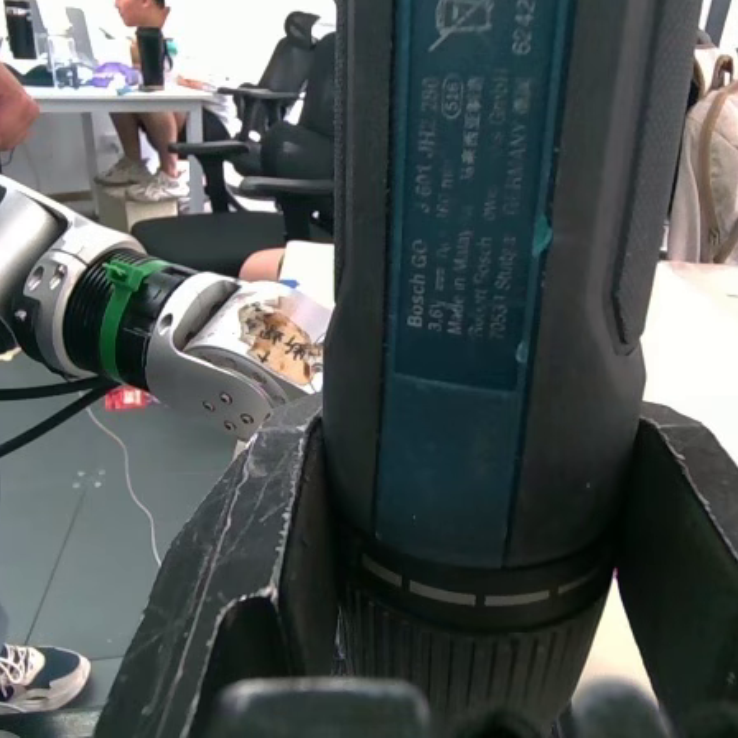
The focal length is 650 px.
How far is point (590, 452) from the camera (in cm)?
6.8
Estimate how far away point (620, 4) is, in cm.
5.6
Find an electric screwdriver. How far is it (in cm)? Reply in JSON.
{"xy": [514, 78], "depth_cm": 5.6}
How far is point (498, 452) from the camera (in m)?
0.065
